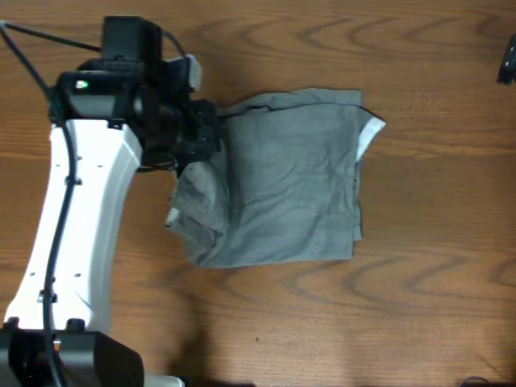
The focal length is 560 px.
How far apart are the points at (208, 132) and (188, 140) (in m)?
0.024
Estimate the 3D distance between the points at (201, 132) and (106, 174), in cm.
20.9
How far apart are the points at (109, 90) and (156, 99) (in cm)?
6.0
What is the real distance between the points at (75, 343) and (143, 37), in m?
0.317
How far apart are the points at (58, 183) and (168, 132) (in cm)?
17.3
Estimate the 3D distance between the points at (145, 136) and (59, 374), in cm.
21.7
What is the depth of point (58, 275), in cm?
42.3
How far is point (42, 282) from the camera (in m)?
0.420
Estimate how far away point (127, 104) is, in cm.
48.7
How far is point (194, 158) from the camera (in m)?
0.685
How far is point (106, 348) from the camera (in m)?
0.415
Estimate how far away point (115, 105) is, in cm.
48.6
